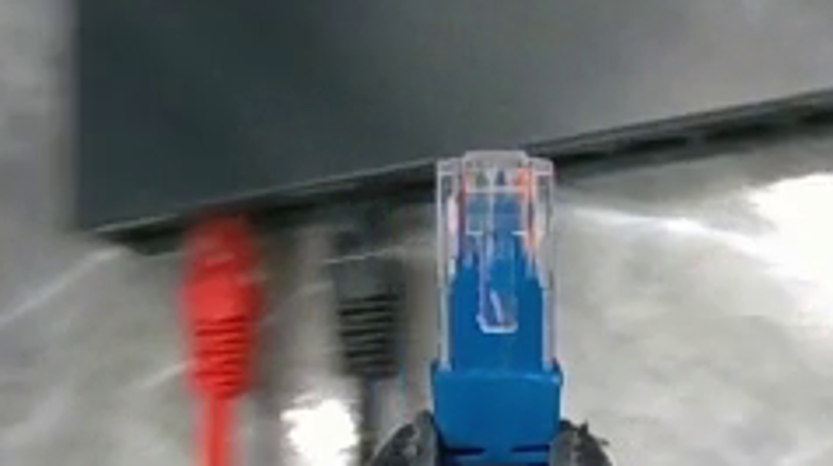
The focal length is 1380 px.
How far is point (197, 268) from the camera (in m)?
0.26
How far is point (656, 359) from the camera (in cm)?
25.2
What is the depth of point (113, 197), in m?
0.27
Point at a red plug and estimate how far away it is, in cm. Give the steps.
Position in the image: (218, 250)
Endpoints: (222, 218), (222, 397)
Span in pixels = 397 - 218 = 179 px
Physical span ≈ 3.4 cm
Depth = focal length · physical span / span in pixels = 1380 · 3.4 / 179 = 26.2 cm
